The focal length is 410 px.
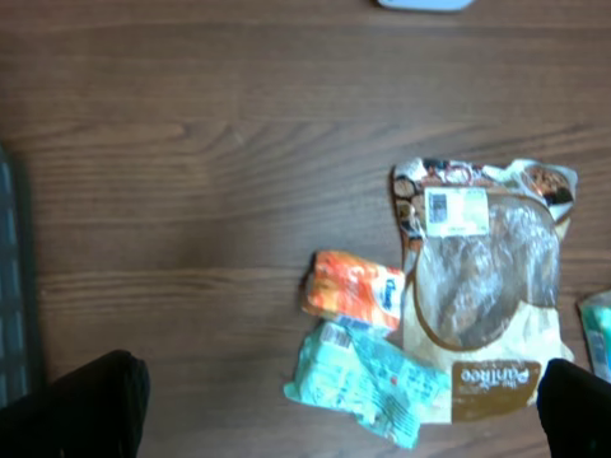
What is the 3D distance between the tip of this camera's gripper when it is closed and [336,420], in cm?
29.0

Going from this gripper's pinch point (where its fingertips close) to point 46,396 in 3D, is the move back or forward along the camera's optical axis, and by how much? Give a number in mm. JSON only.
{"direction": "back", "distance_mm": 22}

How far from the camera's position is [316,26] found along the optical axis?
366 mm

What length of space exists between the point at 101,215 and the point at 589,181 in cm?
43.8

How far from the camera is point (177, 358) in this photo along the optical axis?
351 mm

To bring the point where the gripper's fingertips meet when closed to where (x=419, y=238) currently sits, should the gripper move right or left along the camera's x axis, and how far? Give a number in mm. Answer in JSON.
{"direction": "right", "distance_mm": 88}

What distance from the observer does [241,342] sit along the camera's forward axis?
353 millimetres

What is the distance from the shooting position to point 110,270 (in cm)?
35.2

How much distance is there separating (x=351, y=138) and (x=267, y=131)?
7.3 cm

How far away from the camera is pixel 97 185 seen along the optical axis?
354 mm

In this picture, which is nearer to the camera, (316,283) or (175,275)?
(316,283)

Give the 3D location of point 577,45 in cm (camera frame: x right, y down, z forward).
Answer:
(26.1, -17.7, 37.3)

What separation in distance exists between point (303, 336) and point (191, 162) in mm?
175

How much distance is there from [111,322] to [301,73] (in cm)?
26.3

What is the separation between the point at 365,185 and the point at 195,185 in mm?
145

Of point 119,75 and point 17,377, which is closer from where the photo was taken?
point 17,377

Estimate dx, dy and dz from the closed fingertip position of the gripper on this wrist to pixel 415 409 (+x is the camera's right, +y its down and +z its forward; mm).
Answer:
(77, 103, 211)

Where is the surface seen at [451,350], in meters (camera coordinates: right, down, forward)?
(0.119, 0.099, 0.327)

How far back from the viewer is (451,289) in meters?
0.33

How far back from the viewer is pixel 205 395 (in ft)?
1.15

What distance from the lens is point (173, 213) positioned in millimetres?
355

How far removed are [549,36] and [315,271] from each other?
315 millimetres

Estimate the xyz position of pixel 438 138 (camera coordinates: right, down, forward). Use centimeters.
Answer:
(12.1, -8.2, 36.5)

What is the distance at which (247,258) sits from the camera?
0.35 meters

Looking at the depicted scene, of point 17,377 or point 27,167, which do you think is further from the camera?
point 27,167
